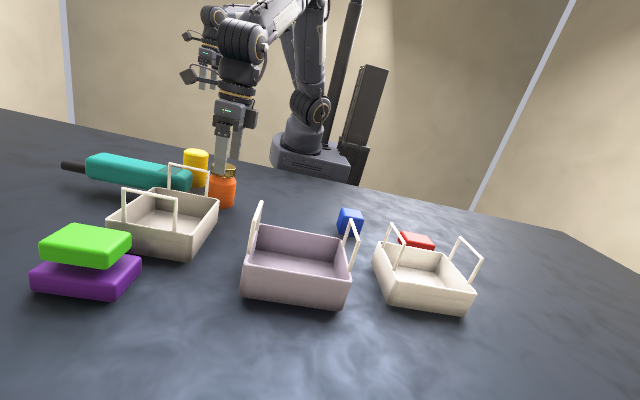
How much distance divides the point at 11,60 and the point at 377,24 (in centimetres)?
254.3

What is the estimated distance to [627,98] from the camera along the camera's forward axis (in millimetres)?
1660

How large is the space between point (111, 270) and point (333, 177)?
2.490ft

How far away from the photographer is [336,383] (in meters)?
0.295

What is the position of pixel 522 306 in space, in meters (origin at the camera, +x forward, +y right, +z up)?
(0.527, 0.388, -0.204)

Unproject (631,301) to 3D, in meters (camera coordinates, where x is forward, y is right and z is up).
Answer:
(0.668, 0.756, -0.246)

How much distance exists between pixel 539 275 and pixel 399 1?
2373mm

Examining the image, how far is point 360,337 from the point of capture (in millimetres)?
361

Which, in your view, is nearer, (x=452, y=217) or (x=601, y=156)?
(x=452, y=217)

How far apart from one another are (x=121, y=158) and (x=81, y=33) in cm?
257.0

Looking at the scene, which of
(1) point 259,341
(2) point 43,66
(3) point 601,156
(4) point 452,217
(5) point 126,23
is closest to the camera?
(1) point 259,341

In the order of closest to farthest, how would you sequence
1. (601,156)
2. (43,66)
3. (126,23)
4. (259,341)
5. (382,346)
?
(259,341), (382,346), (601,156), (43,66), (126,23)

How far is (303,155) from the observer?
3.186ft

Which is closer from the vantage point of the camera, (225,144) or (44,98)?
(225,144)

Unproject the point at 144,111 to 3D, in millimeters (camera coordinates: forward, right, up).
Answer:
(2436, -1553, 783)

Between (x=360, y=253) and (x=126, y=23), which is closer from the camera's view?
(x=360, y=253)

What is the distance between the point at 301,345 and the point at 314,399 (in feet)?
0.203

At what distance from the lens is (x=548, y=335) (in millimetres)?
464

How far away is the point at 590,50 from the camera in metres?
1.940

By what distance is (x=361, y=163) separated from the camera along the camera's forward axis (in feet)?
3.780

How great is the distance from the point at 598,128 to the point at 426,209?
1734 millimetres

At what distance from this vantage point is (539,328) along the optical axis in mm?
476

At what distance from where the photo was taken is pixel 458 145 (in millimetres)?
2706
